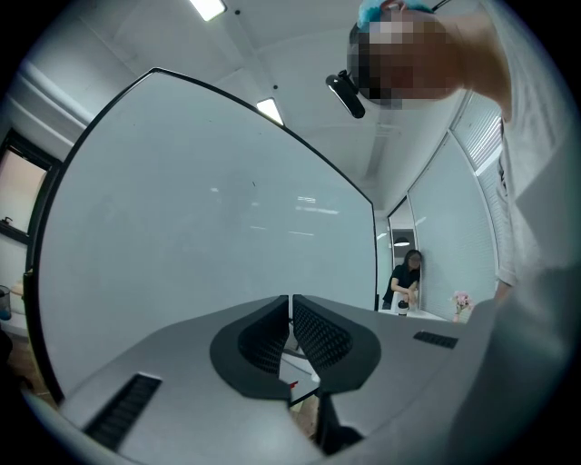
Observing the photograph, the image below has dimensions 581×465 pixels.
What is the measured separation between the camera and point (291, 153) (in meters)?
0.405

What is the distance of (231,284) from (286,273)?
0.133 m

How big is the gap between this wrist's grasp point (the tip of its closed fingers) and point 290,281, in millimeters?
233

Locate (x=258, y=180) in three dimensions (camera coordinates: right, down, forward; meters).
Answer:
(-0.079, -0.125, 0.314)

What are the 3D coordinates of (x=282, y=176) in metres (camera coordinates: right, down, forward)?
(-0.024, -0.154, 0.365)

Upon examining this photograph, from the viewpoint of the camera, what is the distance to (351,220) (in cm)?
59.1

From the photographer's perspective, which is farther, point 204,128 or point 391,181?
point 391,181

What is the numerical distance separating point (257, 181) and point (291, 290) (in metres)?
0.283

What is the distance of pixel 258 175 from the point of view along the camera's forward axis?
0.315m

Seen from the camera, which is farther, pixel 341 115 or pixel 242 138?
pixel 341 115

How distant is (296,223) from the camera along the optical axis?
0.372 metres

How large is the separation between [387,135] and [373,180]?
4.227 feet

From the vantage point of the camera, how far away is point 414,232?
1488 millimetres

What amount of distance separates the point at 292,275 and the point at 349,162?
121.52 inches

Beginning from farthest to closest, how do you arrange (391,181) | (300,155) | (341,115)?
(391,181)
(341,115)
(300,155)

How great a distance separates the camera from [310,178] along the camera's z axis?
44.1 cm

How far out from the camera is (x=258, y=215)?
0.302m

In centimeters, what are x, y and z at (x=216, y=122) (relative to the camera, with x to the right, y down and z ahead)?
(-18.2, -26.8, 25.6)

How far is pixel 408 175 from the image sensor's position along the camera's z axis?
1526 millimetres

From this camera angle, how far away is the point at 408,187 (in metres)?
1.521

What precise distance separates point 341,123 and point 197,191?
8.369 feet

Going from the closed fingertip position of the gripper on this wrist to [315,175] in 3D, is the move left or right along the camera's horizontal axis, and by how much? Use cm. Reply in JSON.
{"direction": "right", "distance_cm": 7.8}

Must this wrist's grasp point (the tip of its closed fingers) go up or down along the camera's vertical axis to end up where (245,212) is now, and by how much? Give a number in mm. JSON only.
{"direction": "up", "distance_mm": 96}

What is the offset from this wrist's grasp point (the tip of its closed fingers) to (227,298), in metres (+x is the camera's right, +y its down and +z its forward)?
(-0.130, 0.074, 0.124)

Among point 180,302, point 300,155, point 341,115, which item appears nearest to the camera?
point 180,302

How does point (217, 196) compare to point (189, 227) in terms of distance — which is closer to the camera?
point (189, 227)

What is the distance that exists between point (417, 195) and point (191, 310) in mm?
2254
